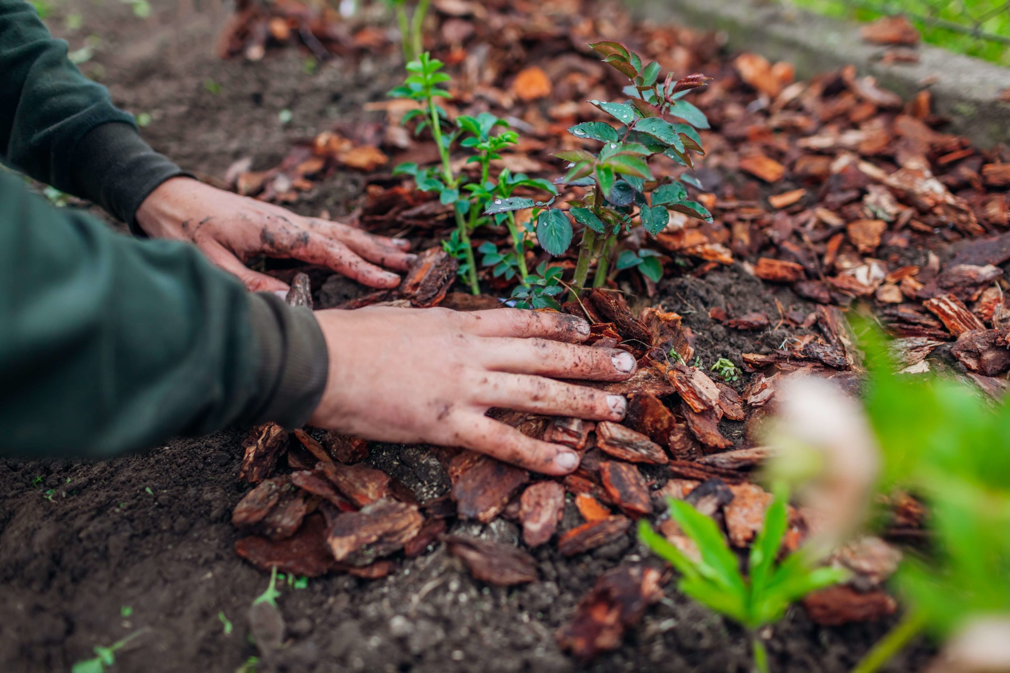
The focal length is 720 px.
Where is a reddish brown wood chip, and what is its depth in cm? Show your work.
Position in the image: (291, 550)
Edges: (236, 553), (328, 547)
Apparent size = sqrt((328 - 236)^2 + (553 - 547)^2) = 92 px
True size: about 5.1 cm
Depth = focal length * true size / apparent size = 720 * 5.1 / 92 = 39.9 cm
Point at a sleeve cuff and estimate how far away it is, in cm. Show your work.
Position in the image: (286, 361)
Edges: (279, 297), (291, 428)
Apparent size = sqrt((291 - 279)^2 + (428 - 297)^2) = 132 px
True size: about 6.4 cm
Depth = focal length * true size / apparent size = 720 * 6.4 / 132 = 34.9 cm
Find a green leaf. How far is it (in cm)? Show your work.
Position in the image: (709, 546)
Edges: (673, 500), (741, 594)
Apparent size = sqrt((741 - 673)^2 + (594 - 500)^2) = 116 px
True size: about 5.2 cm
Depth = focal length * true size / apparent size = 720 * 5.2 / 116 = 32.3 cm
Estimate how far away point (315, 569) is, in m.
0.387
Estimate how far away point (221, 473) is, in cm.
44.1
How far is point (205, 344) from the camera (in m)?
0.316
